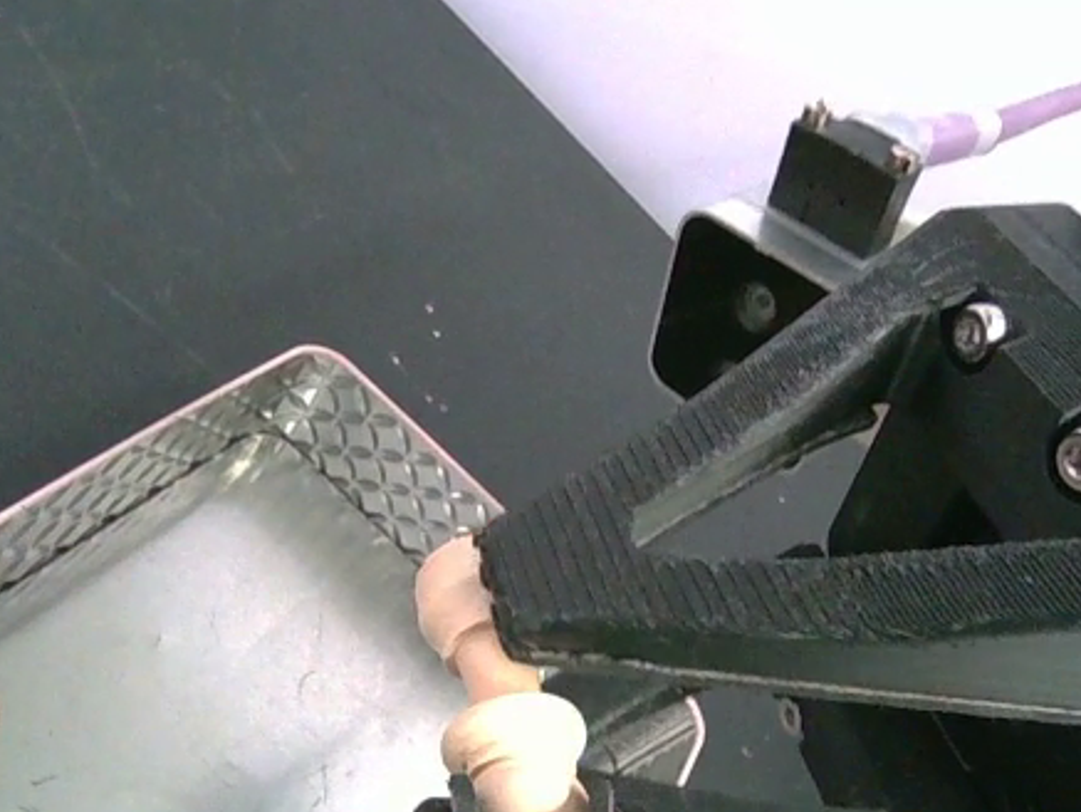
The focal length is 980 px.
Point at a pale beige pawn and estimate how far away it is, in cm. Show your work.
Location: (518, 741)
Opposite edges: (443, 756), (576, 710)
Size in the image = sqrt((576 - 443)**2 + (756 - 710)**2) = 141 px
Actual size ~ 1.4 cm
Depth = focal length * actual size / size in the image = 980 * 1.4 / 141 = 9.7 cm
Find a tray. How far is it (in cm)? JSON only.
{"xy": [184, 622], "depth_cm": 27.2}
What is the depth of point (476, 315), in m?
0.428
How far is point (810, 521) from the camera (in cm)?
48.2
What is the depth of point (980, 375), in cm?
11.0
